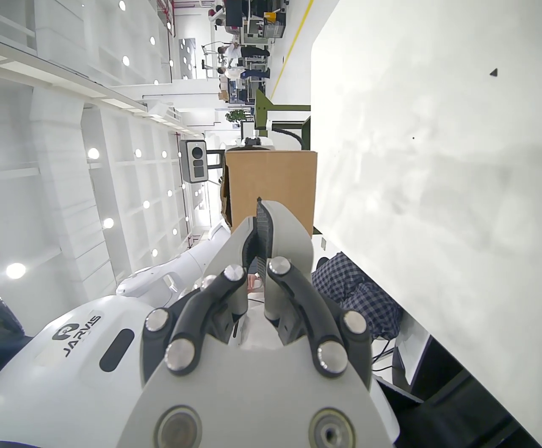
Please tell me whether the spot at pixel (x=48, y=245) or the carton at pixel (x=271, y=186) is farther from the camera.
=> spot at pixel (x=48, y=245)
How far is the spot at pixel (x=243, y=197) from me, looking through this camera? Report lengths in feet. Leave out the unit.
=> 0.6
depth check: the spot at pixel (x=249, y=404) vs the spot at pixel (x=105, y=194), which is farther
=> spot at pixel (x=105, y=194)
In this image, is the spot at pixel (x=190, y=10) over 30 feet away from the camera?
=> no
